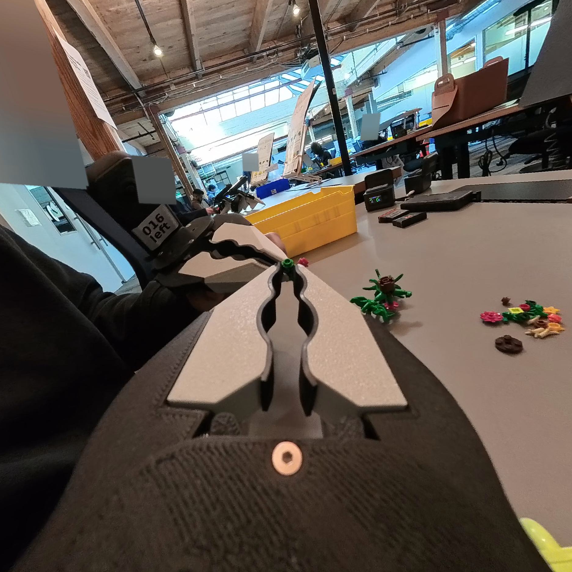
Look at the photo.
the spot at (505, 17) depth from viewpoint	187 in
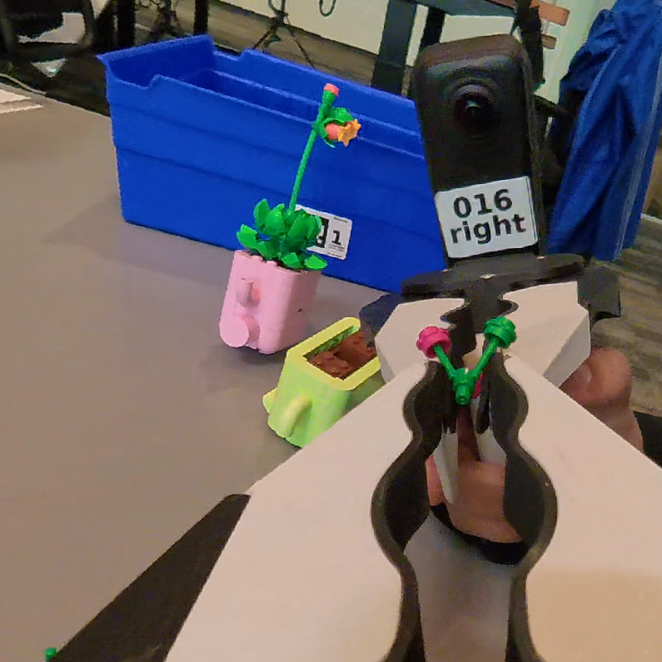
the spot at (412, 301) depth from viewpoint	9 in
